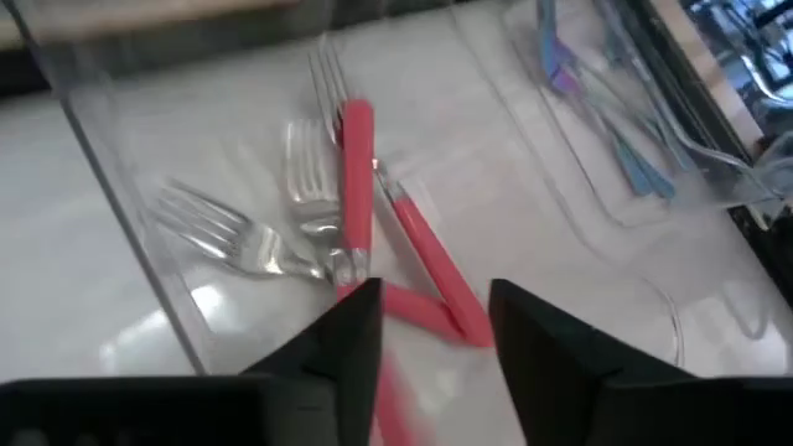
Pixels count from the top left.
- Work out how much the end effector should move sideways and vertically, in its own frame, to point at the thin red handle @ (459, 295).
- Move the gripper 25mm to the right and 65mm down.
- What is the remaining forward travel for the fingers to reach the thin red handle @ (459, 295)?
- Approximately 116mm.
